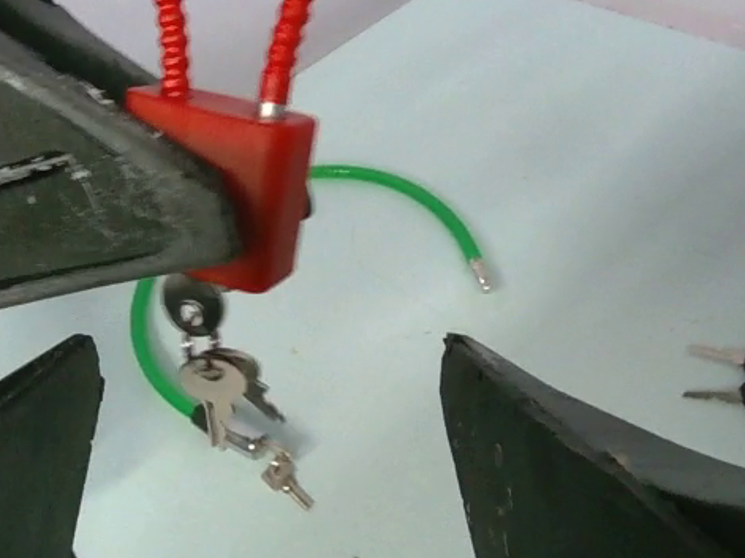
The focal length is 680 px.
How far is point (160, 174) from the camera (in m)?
0.11
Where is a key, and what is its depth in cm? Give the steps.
Location: (279, 475)
Opposite edges: (270, 461), (312, 504)
Apparent size = √((312 - 270)² + (504 - 461)²) = 60 px
Real size ≈ 4.0 cm
Distance from the camera = focal length · real size / apparent size = 680 · 4.0 / 60 = 45.3 cm
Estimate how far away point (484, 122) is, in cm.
63.6
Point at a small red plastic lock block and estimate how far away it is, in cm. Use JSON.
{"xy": [255, 149], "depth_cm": 11.1}
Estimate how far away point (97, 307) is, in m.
0.61
